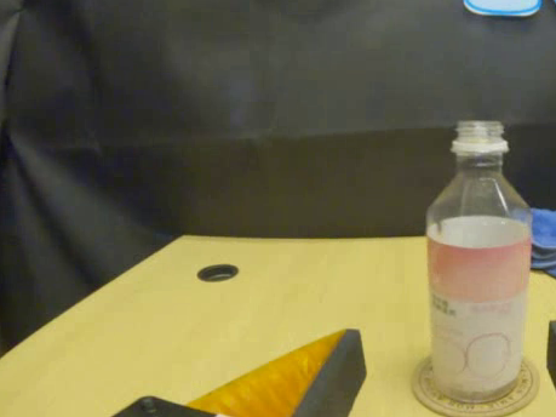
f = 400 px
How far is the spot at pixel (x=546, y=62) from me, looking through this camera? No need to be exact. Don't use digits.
forty-one centimetres

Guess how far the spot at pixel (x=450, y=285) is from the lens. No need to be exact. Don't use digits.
twenty centimetres

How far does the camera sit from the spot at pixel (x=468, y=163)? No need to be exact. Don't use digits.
nineteen centimetres

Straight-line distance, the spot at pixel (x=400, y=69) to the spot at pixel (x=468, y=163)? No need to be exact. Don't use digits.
thirty-five centimetres

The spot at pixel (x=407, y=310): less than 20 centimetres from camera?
no

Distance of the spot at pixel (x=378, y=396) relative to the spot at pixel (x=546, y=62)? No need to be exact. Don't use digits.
fifty-three centimetres

